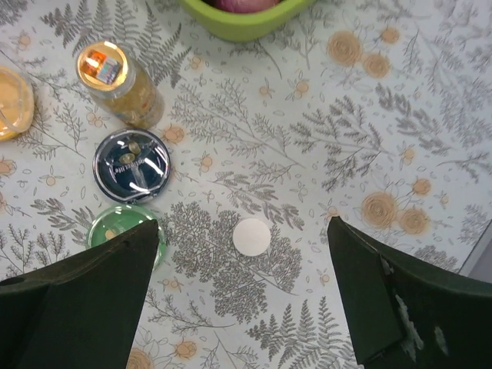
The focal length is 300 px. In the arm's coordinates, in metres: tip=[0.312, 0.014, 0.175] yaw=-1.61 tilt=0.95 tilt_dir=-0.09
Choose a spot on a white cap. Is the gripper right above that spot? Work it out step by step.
White cap: at (250, 237)
Spot straight below the gripper: (234, 217)
Gap right in the picture ≈ 0.016 m
Gap up in the picture ≈ -0.019 m
Picture right, in the arm's axes = (cos(yaw), sin(yaw)) = (cos(-1.61), sin(-1.61)) = (-0.039, -0.999)
Picture up, in the arm's axes = (-sin(yaw), cos(yaw)) = (0.999, -0.039)
Move = gap right × picture right + gap up × picture up = 0.016 × (-0.039, -0.999) + (-0.019) × (0.999, -0.039) = (-0.020, -0.015) m
New position = tip + move = (0.312, 0.014) + (-0.020, -0.015) = (0.292, -0.001) m
Distance to move = √((-0.020)² + (-0.015)²) = 0.025 m
Lined up (within 0.02 m)? 0.025 ≥ 0.02, so no
